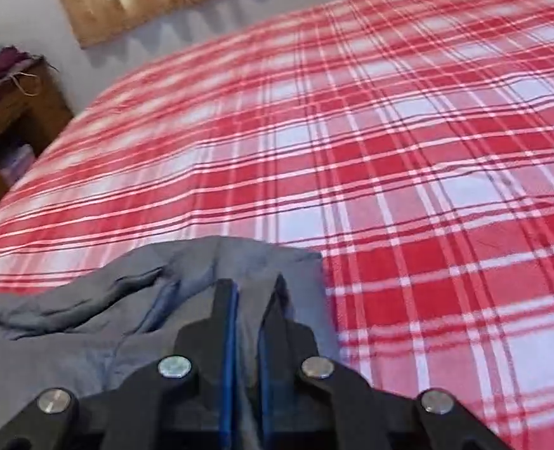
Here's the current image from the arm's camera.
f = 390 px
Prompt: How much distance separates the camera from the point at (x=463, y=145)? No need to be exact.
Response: ~37 cm.

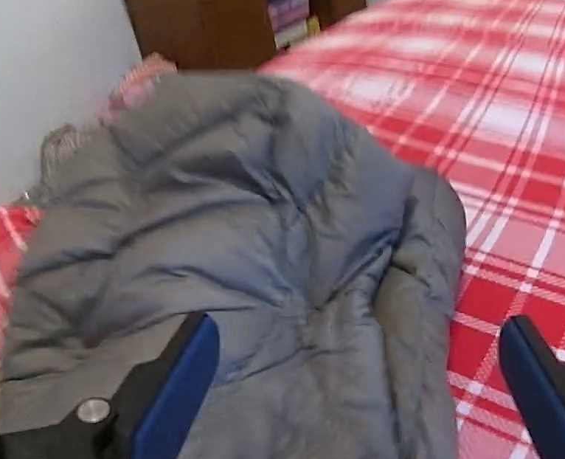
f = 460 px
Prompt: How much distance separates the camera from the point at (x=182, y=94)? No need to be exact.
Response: ~29 cm.

